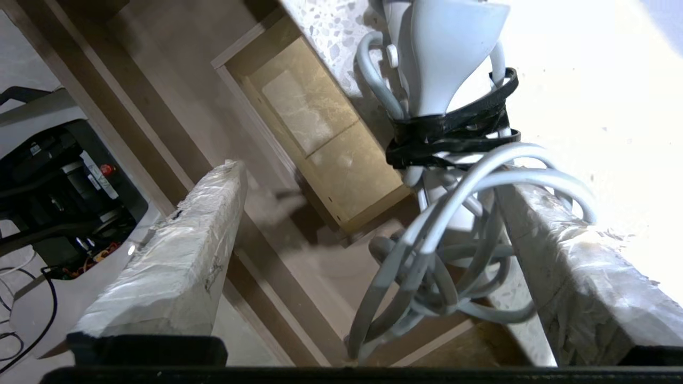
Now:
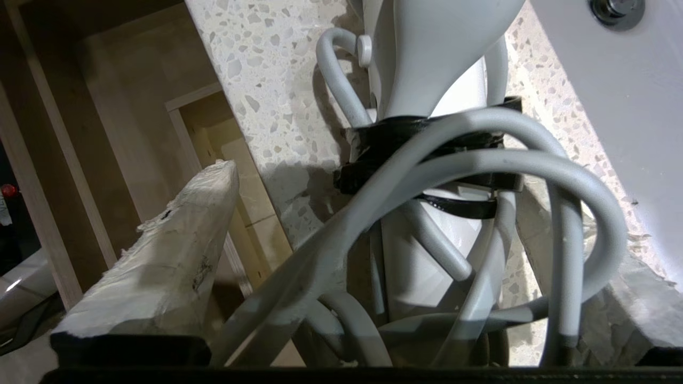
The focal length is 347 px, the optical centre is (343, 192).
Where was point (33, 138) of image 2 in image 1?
[116, 121]
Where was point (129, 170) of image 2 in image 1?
[195, 130]
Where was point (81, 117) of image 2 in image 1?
[141, 91]
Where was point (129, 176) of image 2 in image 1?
[197, 136]
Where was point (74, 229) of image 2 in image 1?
[173, 190]
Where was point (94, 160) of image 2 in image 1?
[165, 128]
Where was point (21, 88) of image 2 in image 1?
[90, 78]
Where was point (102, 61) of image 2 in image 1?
[139, 32]
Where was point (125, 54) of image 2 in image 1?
[157, 20]
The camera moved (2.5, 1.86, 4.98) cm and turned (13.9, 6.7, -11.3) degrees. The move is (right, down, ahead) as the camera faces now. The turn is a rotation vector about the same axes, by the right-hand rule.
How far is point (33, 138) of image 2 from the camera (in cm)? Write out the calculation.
Match in image 1: (116, 121)
Lens distortion: small
Corrected for the turn = (116, 121) rotated by (-13.9, -6.7, 11.3) degrees = (75, 154)
Disparity in x = 75 − 33 = 42 px
Pixels from centre = 75 − 343 = -268 px
Depth = (focal length × move right − pixels from centre × move ahead) / disparity = (347 × 2.5 − (-268) × 4.98) / 42 = (867.5 − (-1334.64)) / 42 = 2202.14 / 42 = 52.4 cm
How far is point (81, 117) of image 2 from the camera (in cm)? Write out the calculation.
Match in image 1: (141, 91)
Lens distortion: small
Corrected for the turn = (141, 91) rotated by (-13.9, -6.7, 11.3) degrees = (113, 132)
Disparity in x = 113 − 81 = 32 px
Pixels from centre = 113 − 343 = -230 px
Depth = (focal length × move right − pixels from centre × move ahead) / disparity = (347 × 2.5 − (-230) × 4.98) / 32 = (867.5 − (-1145.4)) / 32 = 2012.9 / 32 = 62.9 cm
